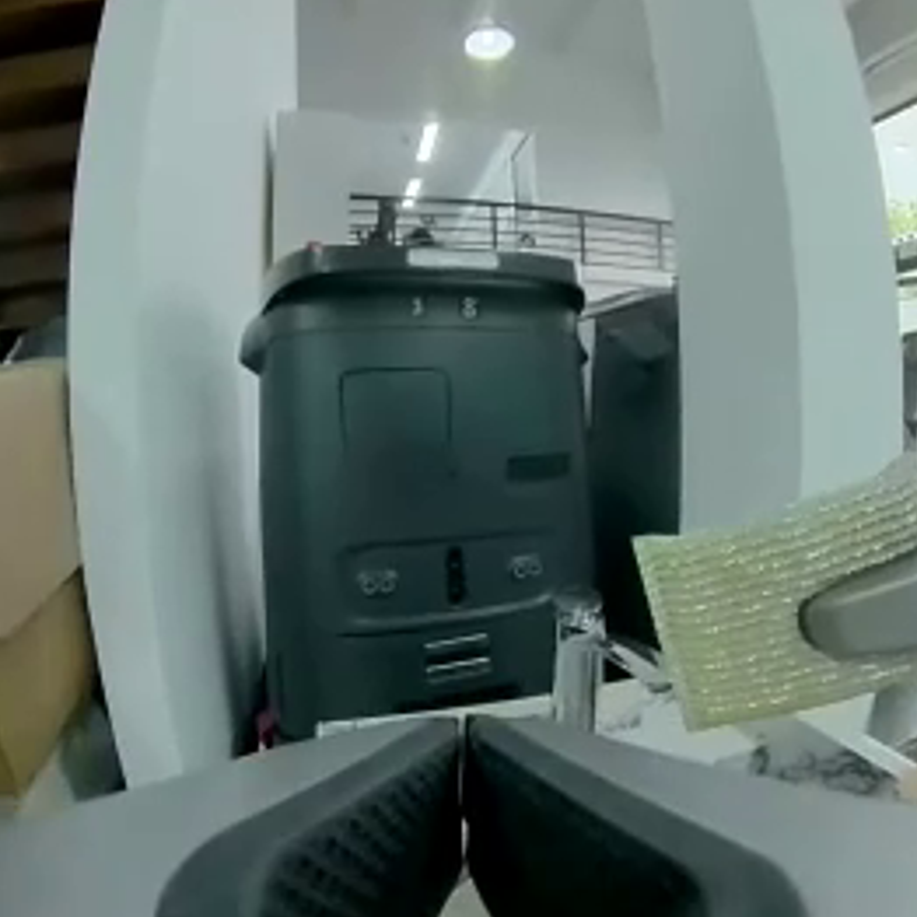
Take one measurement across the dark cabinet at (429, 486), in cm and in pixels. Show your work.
Actual size ≈ 54.1 cm
Opposite edges: (259, 494), (588, 479)
Size in the image = √((588 − 259)² + (494 − 479)²) = 329 px
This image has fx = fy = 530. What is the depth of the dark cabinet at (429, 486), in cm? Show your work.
Distance = focal length × actual size ÷ size in the image = 530 × 54.1 ÷ 329 = 87.2 cm
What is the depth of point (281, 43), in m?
2.075
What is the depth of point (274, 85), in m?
1.899
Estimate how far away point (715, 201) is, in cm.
69.0
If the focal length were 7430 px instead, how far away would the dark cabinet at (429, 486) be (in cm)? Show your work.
Distance = focal length × actual size ÷ size in the image = 7430 × 54.1 ÷ 329 = 1221.8 cm
